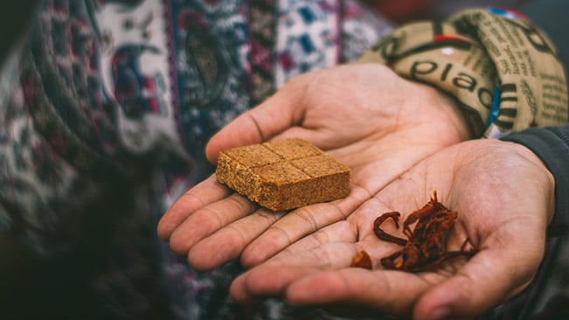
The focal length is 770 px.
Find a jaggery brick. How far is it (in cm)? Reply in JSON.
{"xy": [284, 173], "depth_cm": 40.1}
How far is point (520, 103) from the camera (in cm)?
44.4
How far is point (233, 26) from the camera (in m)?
0.54
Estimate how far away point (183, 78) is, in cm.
53.7
